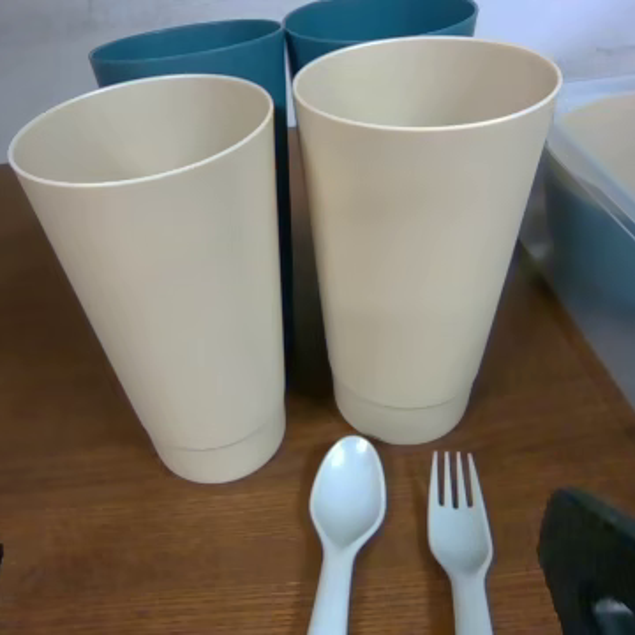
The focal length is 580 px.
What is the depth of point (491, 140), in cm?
17.2
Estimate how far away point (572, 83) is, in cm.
39.0
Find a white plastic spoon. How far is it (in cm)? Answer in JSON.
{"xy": [348, 493], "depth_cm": 25.7}
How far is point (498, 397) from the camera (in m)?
0.300
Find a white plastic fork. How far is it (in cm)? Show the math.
Location: (457, 521)
Endpoints: (429, 543), (491, 543)
Size in the image = 491 - 429 = 62 px
True size ~ 2.5 cm
Depth = focal length * true size / size in the image = 580 * 2.5 / 62 = 23.4 cm
